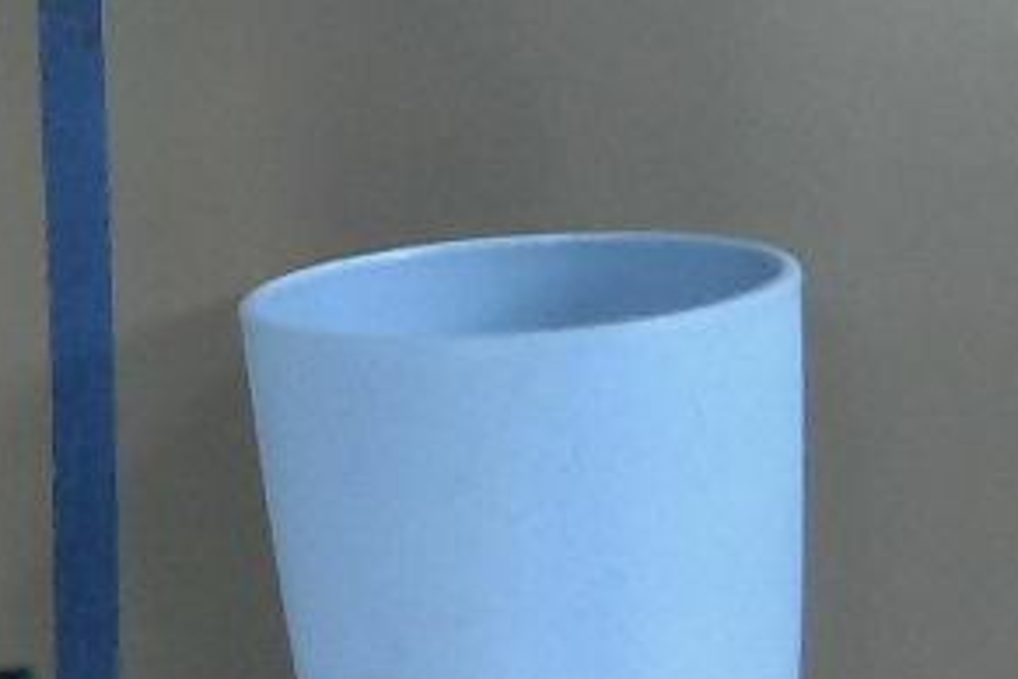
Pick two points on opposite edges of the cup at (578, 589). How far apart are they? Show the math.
True span ≈ 7.3 cm
Endpoints: (281, 589), (799, 589)
Apparent span = 799 − 281 = 518 px
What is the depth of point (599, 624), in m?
0.207
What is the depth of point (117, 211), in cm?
26.7
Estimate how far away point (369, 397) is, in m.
0.212
